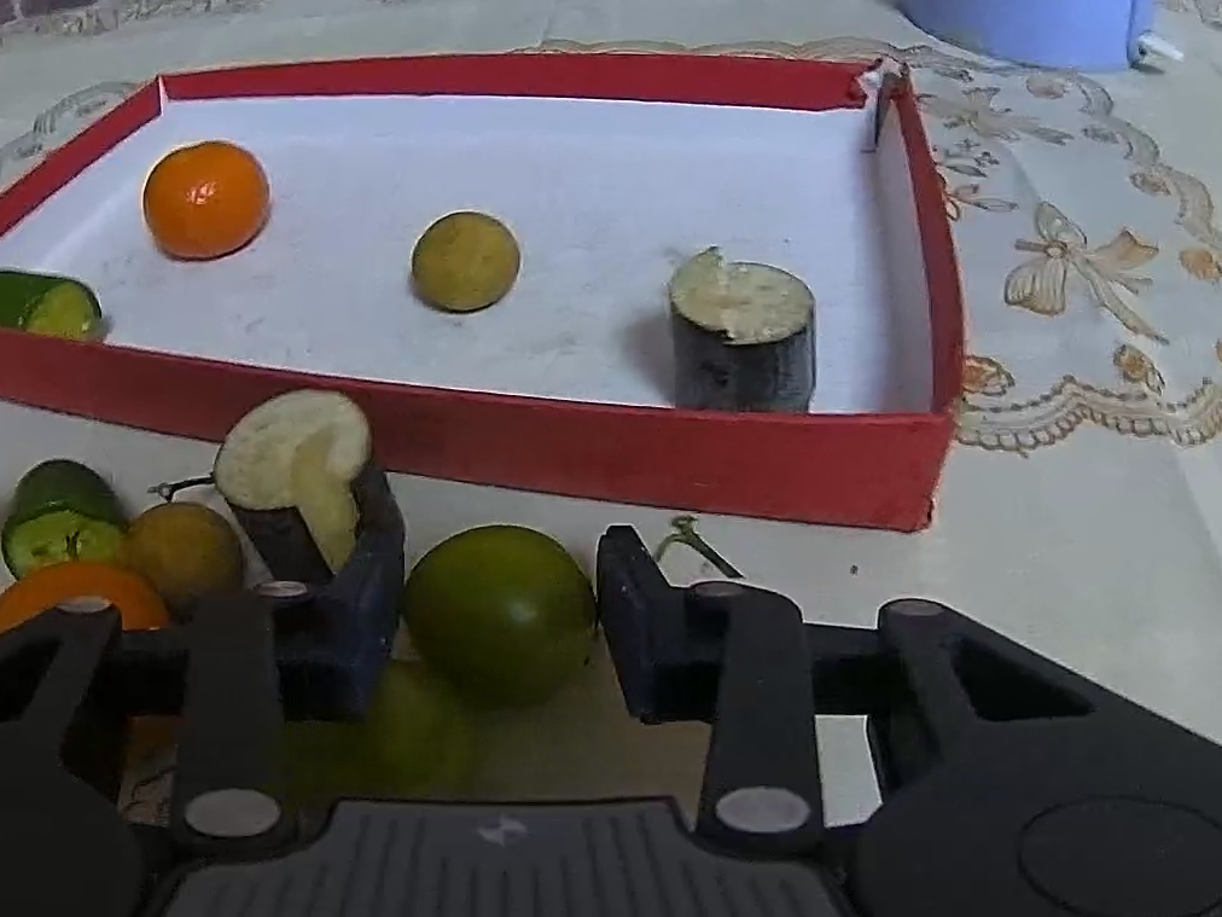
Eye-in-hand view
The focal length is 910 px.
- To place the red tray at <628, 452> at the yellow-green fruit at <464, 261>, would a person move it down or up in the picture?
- up
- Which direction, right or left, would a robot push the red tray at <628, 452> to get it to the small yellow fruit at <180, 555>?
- left
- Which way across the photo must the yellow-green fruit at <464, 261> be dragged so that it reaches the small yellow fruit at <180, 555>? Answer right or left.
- left
